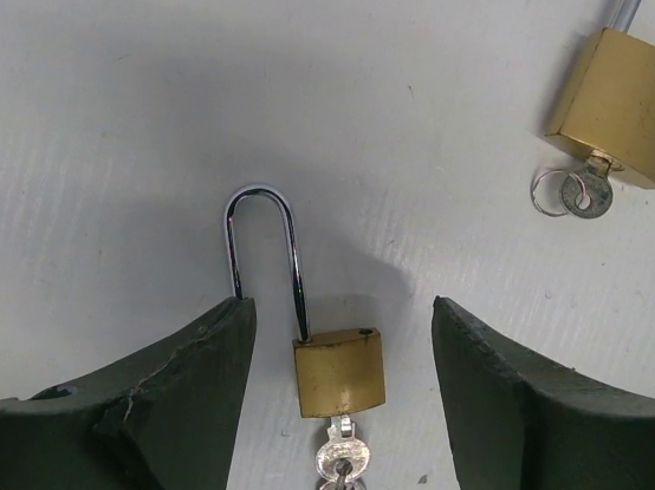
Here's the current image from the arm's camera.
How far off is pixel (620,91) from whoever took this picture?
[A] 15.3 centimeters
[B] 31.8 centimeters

A

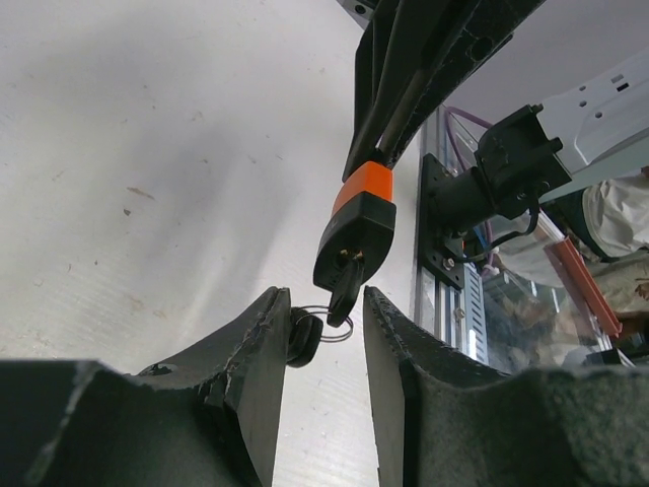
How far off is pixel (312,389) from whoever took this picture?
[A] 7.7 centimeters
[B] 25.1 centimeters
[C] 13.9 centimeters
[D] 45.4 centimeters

B

